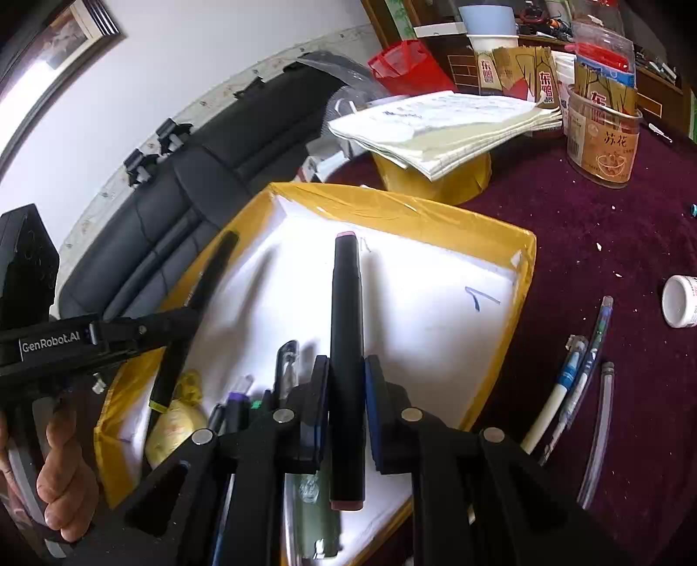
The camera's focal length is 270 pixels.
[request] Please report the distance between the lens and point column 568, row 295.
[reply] About 5.0 in.
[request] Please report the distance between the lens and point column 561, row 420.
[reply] About 3.6 in.
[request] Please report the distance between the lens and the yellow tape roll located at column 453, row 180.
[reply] About 7.3 in.
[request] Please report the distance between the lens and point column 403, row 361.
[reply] About 5.7 in.
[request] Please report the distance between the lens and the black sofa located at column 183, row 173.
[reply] About 30.7 in.
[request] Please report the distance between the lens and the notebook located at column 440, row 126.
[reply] About 6.9 in.
